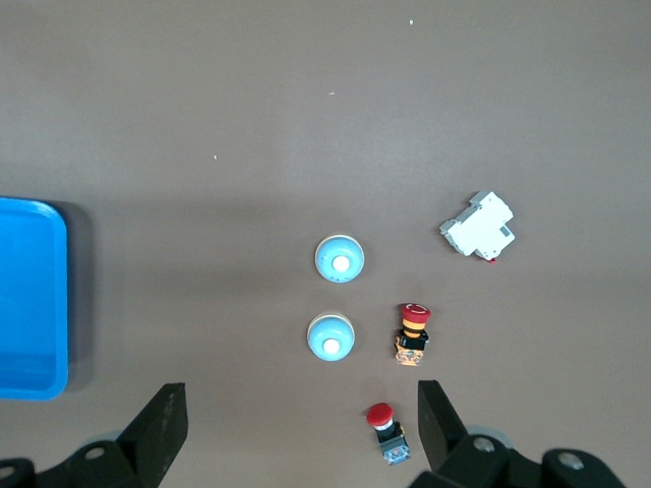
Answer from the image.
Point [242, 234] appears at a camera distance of 51.6 centimetres.
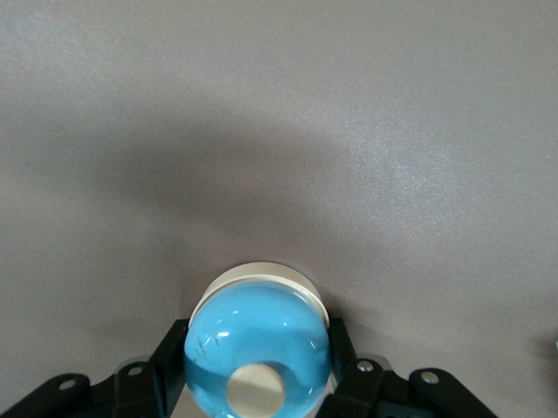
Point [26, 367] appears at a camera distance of 15.4 centimetres.
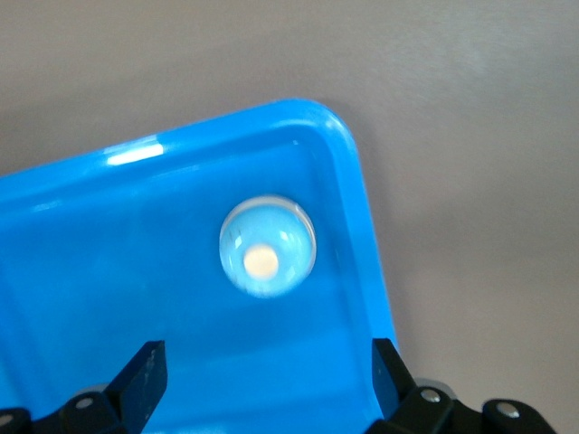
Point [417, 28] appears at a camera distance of 20.9 centimetres.
